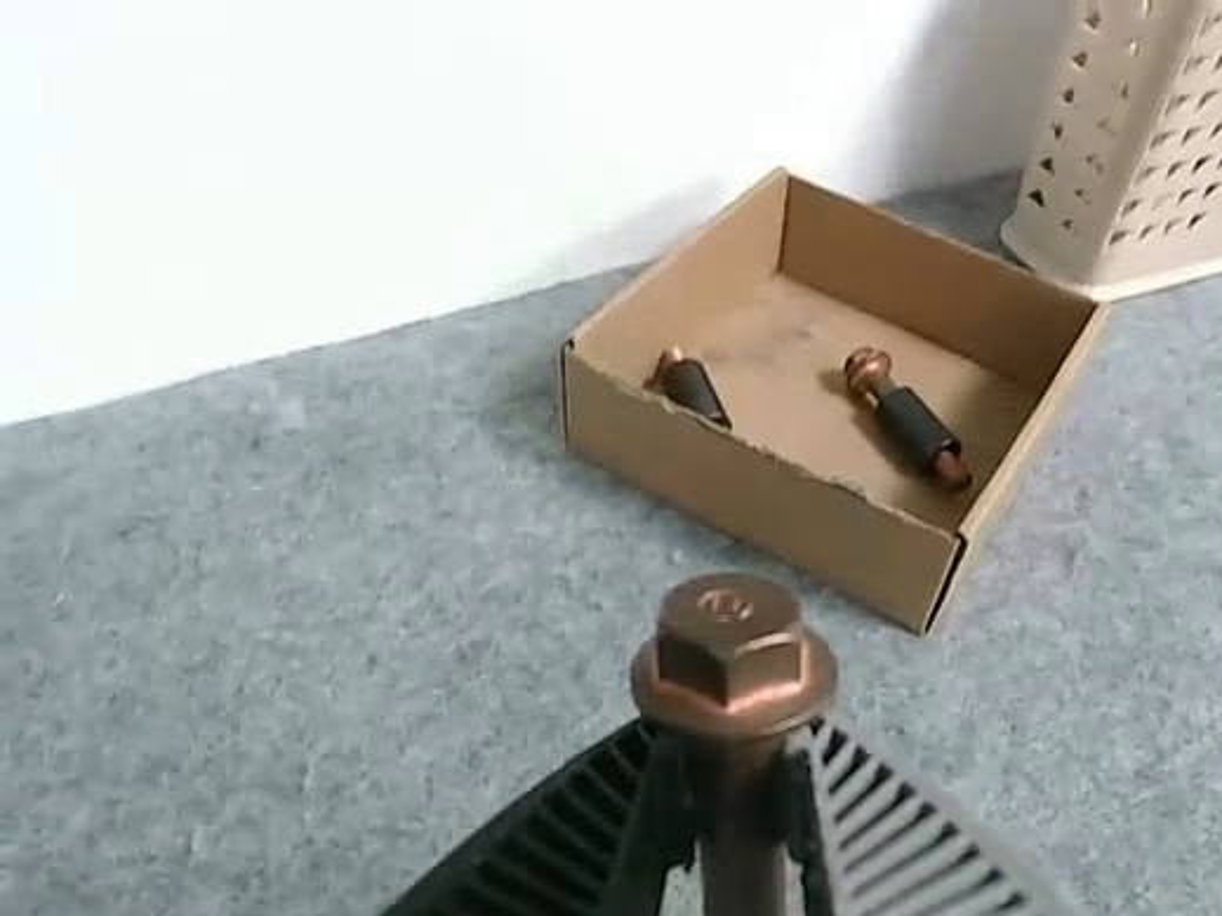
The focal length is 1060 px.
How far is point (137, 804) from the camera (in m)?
0.288
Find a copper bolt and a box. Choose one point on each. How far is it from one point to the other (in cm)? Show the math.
Copper bolt: at (733, 665), depth ~ 10.8 cm
Box: at (754, 486), depth ~ 35.3 cm
Offset across the image ~ 3.6 cm
Depth offset = 35.3 - 10.8 = 24.5 cm
Straight-line distance = sqrt(offset across the image**2 + depth offset**2) = sqrt(3.6**2 + 24.5**2) = 24.8 cm
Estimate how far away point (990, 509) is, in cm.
33.6
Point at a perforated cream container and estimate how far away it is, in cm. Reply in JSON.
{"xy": [1190, 130], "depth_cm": 45.3}
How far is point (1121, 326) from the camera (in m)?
0.503
